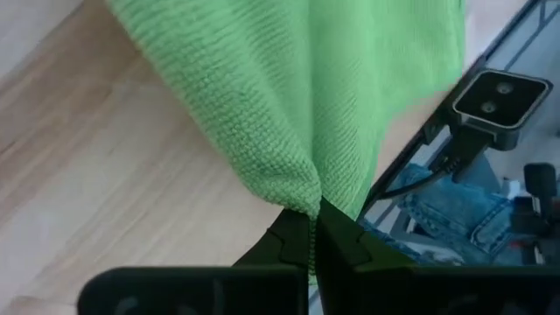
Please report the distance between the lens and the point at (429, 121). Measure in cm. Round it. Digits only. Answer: 21
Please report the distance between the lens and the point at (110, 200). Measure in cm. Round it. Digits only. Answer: 11
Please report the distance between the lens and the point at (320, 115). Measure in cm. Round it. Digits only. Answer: 13
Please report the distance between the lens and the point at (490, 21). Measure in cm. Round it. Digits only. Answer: 20
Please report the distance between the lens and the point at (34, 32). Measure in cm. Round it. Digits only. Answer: 8
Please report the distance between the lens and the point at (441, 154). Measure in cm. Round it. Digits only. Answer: 20
